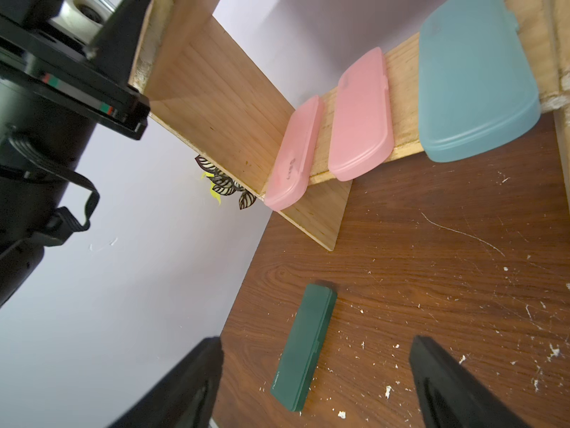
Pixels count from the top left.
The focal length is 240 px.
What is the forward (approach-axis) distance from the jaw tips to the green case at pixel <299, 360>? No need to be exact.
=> 21 cm forward.
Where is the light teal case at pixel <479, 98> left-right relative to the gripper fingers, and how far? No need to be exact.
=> Estimate: 12 cm to the right.
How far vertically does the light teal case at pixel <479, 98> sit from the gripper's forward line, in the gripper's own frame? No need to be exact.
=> Should be 8 cm up.
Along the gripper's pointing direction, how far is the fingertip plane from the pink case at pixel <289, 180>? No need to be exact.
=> 25 cm along the approach axis.
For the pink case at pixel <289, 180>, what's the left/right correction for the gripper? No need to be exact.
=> For the pink case at pixel <289, 180>: 3 cm to the left.
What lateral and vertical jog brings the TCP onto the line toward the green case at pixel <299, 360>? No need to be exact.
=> Shift 2 cm to the left and 32 cm down.
